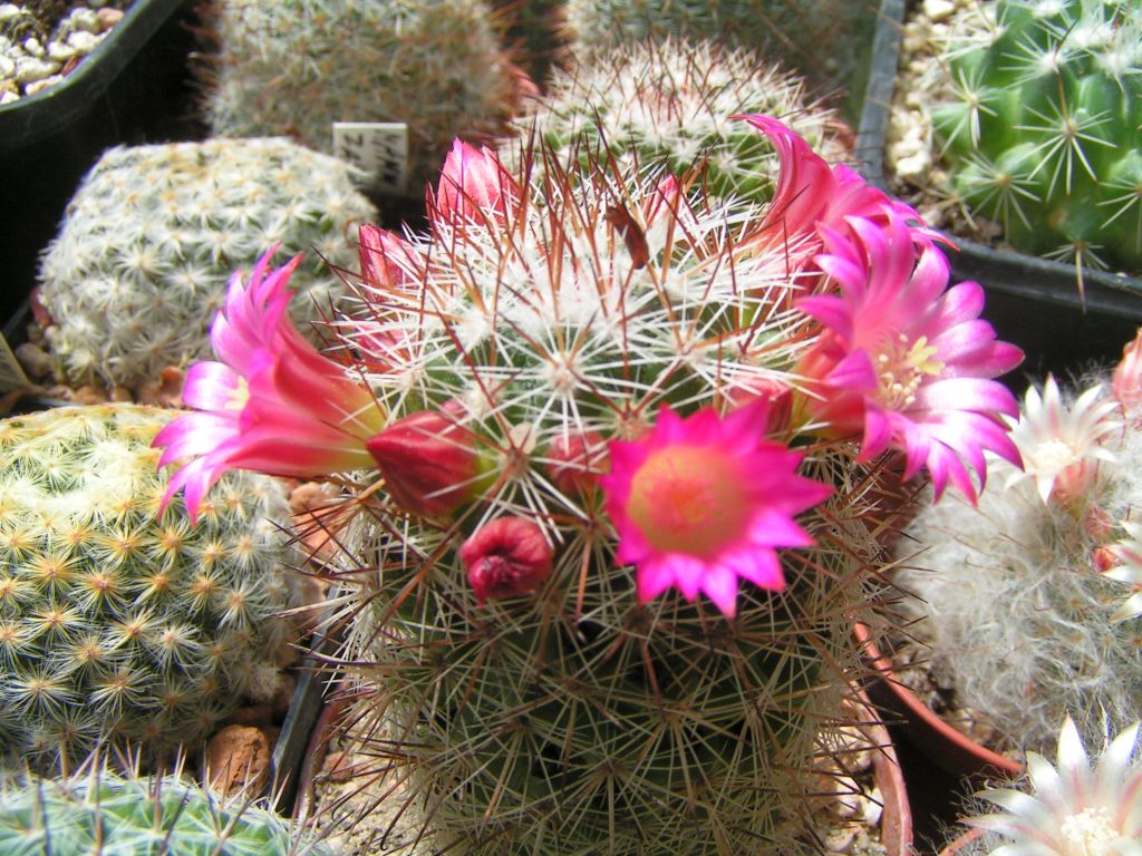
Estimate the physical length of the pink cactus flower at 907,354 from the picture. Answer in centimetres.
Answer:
3.2 cm
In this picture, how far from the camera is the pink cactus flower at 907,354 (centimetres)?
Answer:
15.9 cm
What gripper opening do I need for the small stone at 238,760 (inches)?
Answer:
0.4 in
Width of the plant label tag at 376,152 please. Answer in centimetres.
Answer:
1.1 cm
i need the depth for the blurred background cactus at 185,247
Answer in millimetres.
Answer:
240 mm
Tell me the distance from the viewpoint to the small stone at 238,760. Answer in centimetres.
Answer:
20.5 cm
